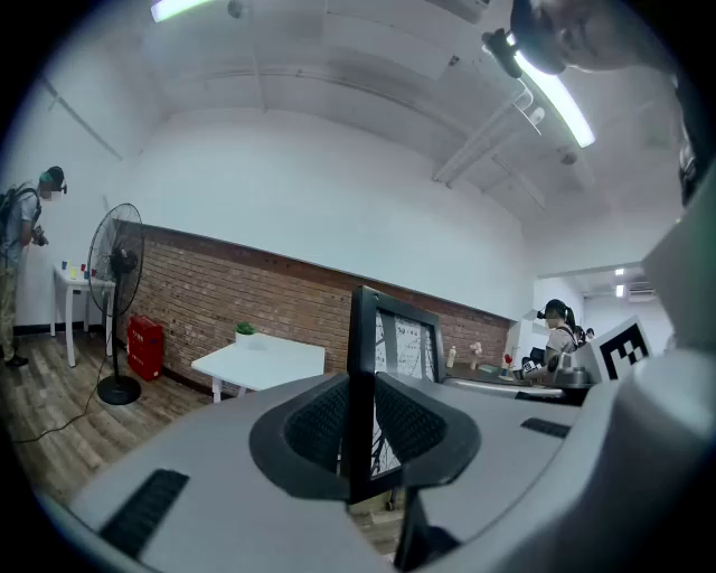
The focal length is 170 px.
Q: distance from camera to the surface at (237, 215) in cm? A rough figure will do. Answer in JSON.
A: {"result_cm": 118}
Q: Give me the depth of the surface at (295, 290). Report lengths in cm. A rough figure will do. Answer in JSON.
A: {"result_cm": 139}
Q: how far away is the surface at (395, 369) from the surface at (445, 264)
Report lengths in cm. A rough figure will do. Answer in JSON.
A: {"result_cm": 174}
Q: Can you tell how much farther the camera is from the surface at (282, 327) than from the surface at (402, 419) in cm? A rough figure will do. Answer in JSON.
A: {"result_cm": 127}
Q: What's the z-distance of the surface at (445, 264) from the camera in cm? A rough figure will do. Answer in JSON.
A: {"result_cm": 161}
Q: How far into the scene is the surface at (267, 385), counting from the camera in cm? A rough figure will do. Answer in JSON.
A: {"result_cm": 62}
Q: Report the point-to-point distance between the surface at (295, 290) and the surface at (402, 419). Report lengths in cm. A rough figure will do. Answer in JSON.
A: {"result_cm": 144}
